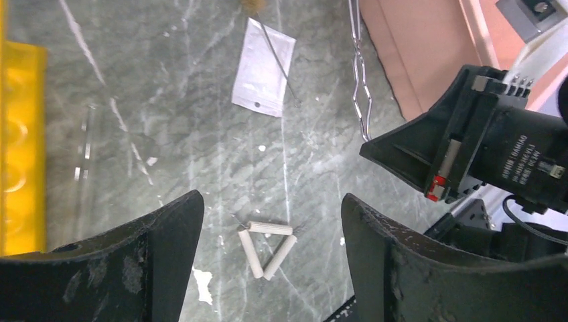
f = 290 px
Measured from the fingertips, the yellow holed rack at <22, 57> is 21.9 cm away.
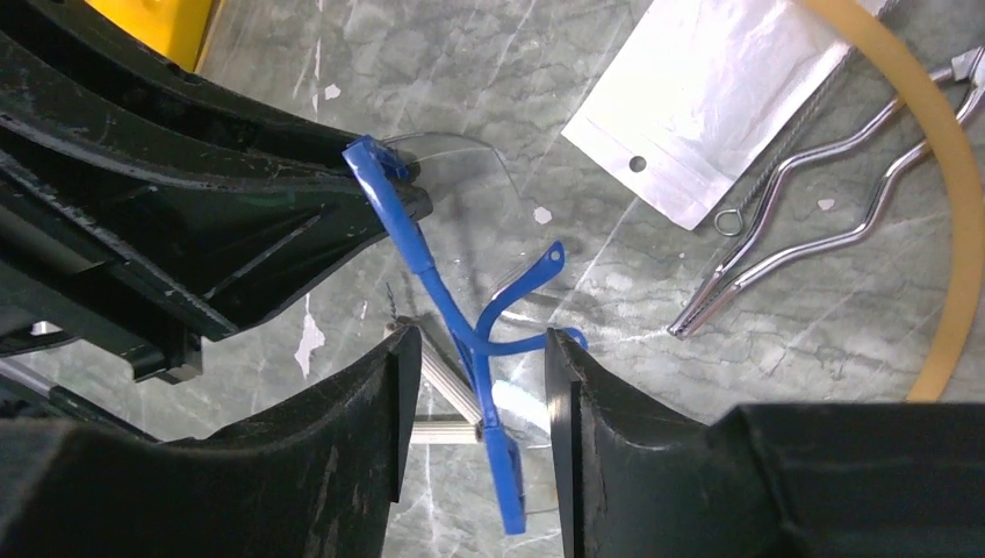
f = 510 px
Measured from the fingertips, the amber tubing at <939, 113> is 14.5 cm away.
